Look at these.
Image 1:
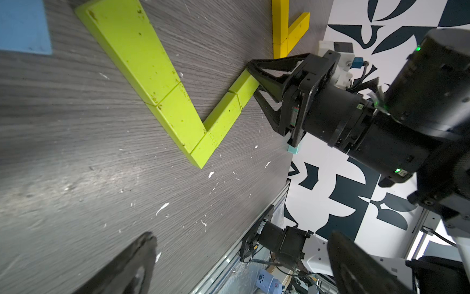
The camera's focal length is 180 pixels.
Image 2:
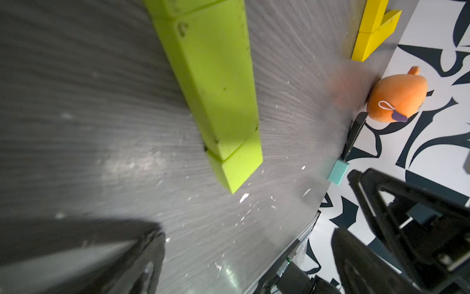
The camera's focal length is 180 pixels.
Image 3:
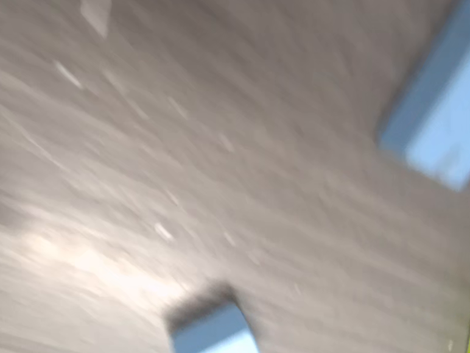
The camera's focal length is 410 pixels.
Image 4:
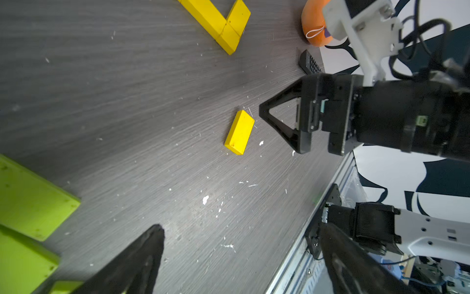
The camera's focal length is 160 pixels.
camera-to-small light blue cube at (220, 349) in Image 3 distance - 14.1 cm
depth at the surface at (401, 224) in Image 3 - 17.2 cm
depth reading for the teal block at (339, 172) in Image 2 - 46.7 cm
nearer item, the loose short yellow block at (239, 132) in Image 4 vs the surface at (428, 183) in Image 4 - the loose short yellow block at (239, 132) in Image 4
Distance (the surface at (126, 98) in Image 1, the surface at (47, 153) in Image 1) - 5.2 cm
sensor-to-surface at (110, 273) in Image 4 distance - 6.3 cm
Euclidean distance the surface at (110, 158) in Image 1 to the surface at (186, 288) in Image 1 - 24.8 cm
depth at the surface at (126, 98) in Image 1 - 12.7 cm
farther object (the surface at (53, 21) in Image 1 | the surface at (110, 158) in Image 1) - the surface at (110, 158) in Image 1
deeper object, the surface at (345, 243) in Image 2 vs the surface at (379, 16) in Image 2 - the surface at (379, 16) in Image 2
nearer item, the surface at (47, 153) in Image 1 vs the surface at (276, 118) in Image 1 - the surface at (47, 153) in Image 1
